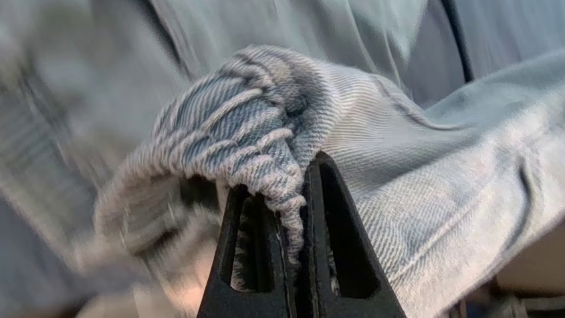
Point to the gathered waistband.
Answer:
[245,122]

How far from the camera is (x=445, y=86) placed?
1.736ft

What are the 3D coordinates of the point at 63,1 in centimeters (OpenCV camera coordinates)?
(-11.3, -8.2, 21.7)

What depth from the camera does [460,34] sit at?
54.9 centimetres

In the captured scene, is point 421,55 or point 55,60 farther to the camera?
point 421,55

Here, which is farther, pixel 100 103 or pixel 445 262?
pixel 100 103

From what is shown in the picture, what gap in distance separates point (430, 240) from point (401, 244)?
0.044 ft

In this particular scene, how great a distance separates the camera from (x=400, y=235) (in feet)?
0.477

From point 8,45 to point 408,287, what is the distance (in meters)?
0.213

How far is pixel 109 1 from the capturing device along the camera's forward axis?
0.767ft

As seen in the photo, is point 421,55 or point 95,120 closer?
point 95,120

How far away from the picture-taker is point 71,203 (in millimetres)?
222

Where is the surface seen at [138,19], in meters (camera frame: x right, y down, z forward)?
(-0.081, -0.078, 0.239)

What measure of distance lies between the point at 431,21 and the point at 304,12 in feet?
0.764

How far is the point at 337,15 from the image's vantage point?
36.4 cm

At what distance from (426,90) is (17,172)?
423 mm

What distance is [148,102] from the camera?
0.234m

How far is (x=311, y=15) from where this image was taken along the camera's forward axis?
1.142ft
